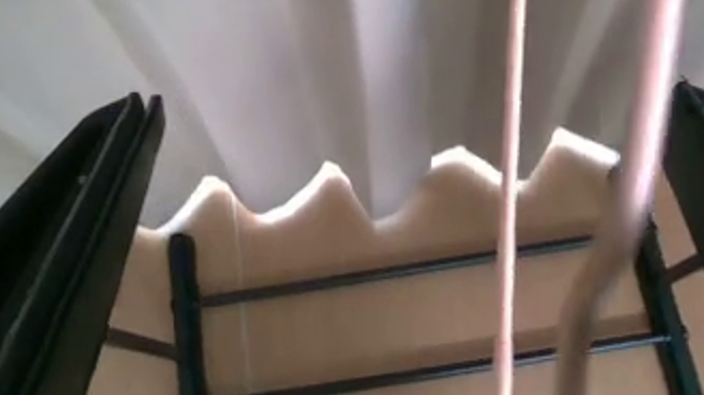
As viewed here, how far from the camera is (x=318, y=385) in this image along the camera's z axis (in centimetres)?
113.2

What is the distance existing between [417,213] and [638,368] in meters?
0.419

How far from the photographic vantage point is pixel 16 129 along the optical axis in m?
0.854

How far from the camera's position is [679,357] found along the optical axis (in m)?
1.087

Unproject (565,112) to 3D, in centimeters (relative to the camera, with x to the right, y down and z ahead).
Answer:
(34.2, -13.7, 111.9)

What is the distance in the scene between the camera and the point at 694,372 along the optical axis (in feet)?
3.553

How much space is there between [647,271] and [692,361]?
0.481 ft

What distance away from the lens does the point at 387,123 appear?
0.808 m

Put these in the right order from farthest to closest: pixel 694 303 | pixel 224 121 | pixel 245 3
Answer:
pixel 694 303
pixel 224 121
pixel 245 3

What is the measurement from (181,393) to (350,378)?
0.869 ft

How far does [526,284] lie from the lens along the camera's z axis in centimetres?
115.3

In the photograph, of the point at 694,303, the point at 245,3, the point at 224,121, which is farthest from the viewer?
the point at 694,303

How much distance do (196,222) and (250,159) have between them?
0.286 metres

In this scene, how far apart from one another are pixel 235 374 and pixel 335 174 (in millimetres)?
367

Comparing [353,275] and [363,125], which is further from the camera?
[353,275]

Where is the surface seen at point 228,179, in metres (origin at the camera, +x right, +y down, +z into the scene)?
(-0.179, -0.029, 1.039)

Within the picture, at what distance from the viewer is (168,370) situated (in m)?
1.169

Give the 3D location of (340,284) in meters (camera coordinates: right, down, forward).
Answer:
(-0.018, 0.140, 1.177)

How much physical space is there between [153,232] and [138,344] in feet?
1.132

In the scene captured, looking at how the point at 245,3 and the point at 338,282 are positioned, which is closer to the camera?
the point at 245,3

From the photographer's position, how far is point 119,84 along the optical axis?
789mm

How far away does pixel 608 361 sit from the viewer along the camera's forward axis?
3.658ft

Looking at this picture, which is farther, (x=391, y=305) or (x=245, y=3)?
(x=391, y=305)
